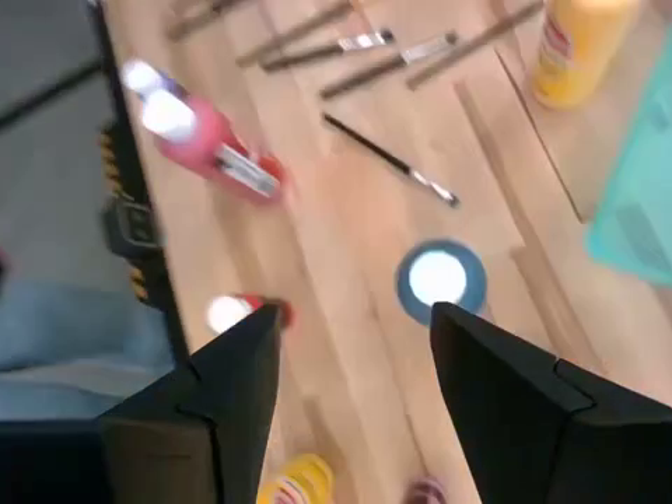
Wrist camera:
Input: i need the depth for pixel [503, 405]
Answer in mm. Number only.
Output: 76
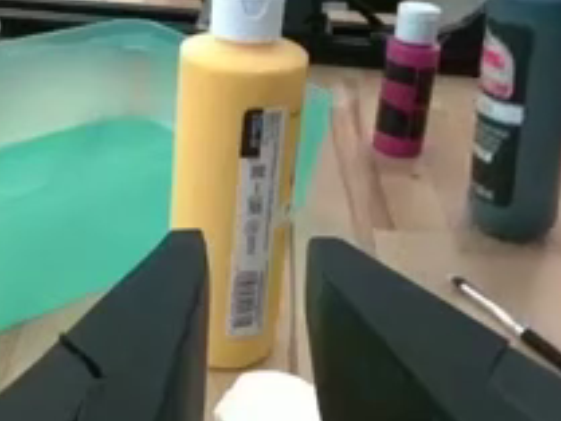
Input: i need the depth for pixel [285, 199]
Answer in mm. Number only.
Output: 351
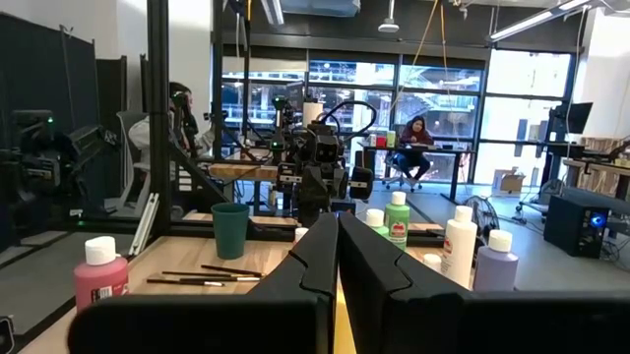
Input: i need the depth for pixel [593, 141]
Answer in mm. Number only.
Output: 3878
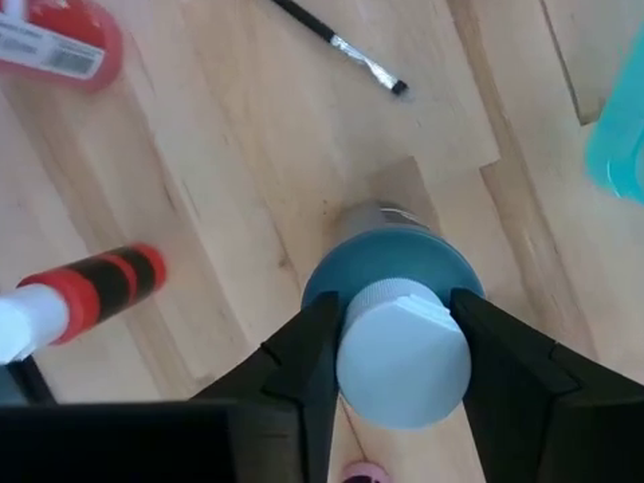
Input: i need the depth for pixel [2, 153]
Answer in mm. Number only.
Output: 279
